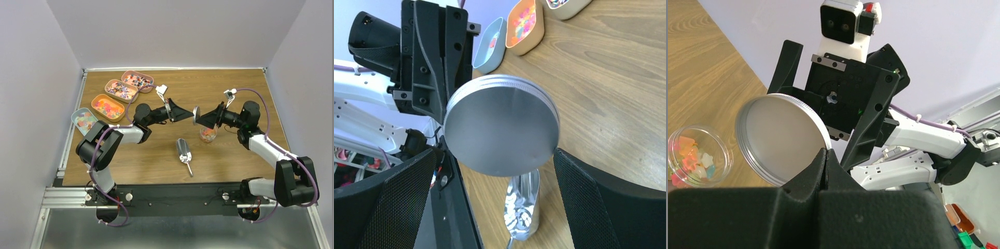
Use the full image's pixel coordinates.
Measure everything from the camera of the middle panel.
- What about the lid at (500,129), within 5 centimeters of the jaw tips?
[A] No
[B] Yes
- [B] Yes
